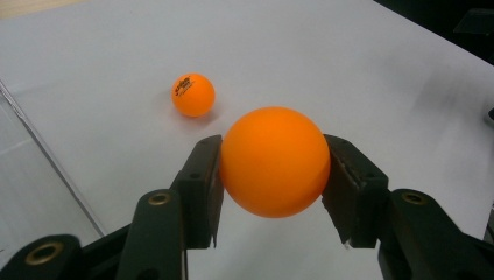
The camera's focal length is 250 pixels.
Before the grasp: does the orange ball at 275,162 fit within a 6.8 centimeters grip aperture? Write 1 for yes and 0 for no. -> 1
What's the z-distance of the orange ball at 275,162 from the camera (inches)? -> approx. 2.8 inches
